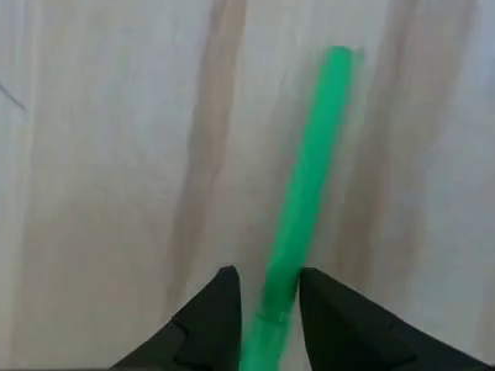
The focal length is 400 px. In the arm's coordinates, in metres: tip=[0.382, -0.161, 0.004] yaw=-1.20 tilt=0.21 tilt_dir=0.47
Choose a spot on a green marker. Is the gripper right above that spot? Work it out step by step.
Green marker: pixel (300, 208)
Where the gripper would land: (265, 276)
Gap right in the image: about 0.009 m
Gap up in the image: about 0.019 m
Image right, in the arm's axes = (cos(yaw), sin(yaw)) = (cos(-1.20), sin(-1.20)) = (0.362, -0.932)
Image up, in the arm's axes = (-sin(yaw), cos(yaw)) = (0.932, 0.362)
Move = gap right * image right + gap up * image up = 0.009 * (0.362, -0.932) + 0.019 * (0.932, 0.362) = (0.021, -0.002) m
Target = tip + move = (0.382, -0.161) + (0.021, -0.002) = (0.403, -0.163) m
Length of the move = sqrt(0.021^2 + (-0.002)^2) = 0.021 m
Lined up (within 0.02 m)? 0.021 >= 0.02, so no
